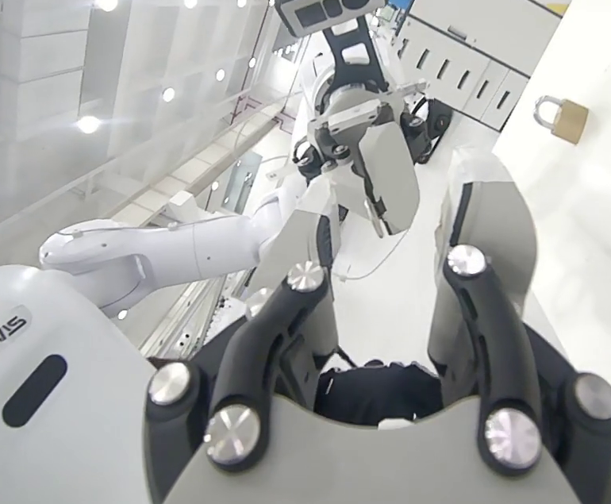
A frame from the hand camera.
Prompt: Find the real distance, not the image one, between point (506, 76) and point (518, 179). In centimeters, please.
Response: 141.3 centimeters.

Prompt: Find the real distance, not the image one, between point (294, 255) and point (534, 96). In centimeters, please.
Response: 59.0 centimeters.

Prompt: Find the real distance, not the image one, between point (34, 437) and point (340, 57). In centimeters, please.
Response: 39.3 centimeters.

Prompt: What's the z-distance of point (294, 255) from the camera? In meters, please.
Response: 0.105 meters.

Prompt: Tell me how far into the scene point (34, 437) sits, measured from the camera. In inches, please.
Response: 13.9 inches.

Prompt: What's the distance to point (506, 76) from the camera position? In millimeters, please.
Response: 1554 millimeters.

